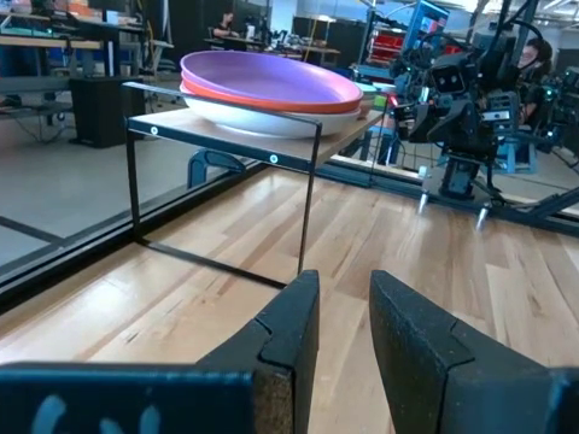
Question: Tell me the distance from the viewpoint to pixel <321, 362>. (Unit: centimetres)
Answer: Pixel <321, 362> sits about 32.6 centimetres away.

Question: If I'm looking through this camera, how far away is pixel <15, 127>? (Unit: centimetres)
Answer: I'd say 380.7 centimetres.

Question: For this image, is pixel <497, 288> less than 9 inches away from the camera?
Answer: no

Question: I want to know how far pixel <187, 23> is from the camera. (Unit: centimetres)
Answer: 441.2 centimetres or so.

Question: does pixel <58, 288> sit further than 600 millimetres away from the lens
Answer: no

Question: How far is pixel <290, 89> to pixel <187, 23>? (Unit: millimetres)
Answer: I get 4577 millimetres.

